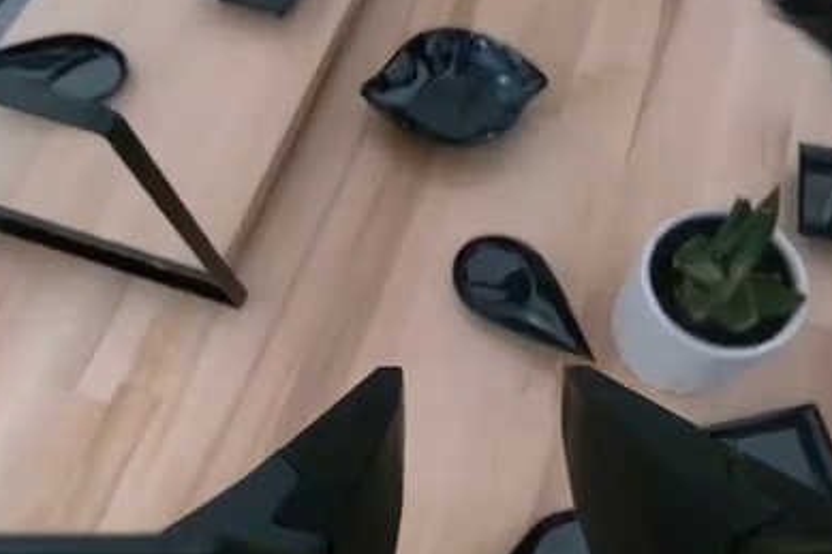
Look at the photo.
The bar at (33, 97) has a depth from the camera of 233mm.
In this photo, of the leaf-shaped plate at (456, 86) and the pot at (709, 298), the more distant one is the leaf-shaped plate.
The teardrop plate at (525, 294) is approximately 42mm in width.
